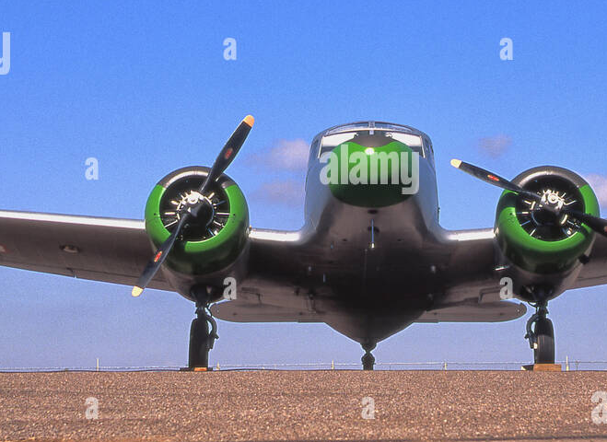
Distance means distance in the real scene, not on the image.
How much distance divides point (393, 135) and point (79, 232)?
7616 mm

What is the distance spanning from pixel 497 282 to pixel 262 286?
18.0 ft

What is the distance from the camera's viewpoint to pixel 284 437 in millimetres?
4176

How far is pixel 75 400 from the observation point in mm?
7000

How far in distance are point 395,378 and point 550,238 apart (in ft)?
26.8

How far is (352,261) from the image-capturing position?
18137mm

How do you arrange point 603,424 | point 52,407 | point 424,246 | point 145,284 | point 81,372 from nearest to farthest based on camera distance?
point 603,424
point 52,407
point 81,372
point 145,284
point 424,246

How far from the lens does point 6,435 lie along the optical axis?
4.73 meters

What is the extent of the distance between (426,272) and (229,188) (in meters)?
5.10

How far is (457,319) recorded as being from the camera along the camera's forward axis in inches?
879

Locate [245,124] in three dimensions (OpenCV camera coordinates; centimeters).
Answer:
(-118, -199, 1715)

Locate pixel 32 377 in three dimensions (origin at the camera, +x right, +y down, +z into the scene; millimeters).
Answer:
(-3361, 1949, 10605)

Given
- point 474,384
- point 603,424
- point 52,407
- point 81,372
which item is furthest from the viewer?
point 81,372

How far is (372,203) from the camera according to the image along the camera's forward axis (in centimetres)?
1625

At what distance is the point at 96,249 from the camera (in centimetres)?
2009

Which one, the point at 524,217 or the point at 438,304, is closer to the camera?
the point at 524,217

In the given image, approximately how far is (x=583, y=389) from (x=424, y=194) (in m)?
10.3

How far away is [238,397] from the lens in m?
6.94

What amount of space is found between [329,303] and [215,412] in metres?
14.8

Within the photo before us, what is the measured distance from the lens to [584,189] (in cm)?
1619

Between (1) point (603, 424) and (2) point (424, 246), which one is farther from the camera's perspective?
(2) point (424, 246)

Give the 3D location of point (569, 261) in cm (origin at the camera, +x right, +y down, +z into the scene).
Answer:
(532, 82, 1610)

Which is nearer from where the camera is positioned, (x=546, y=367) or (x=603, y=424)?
(x=603, y=424)
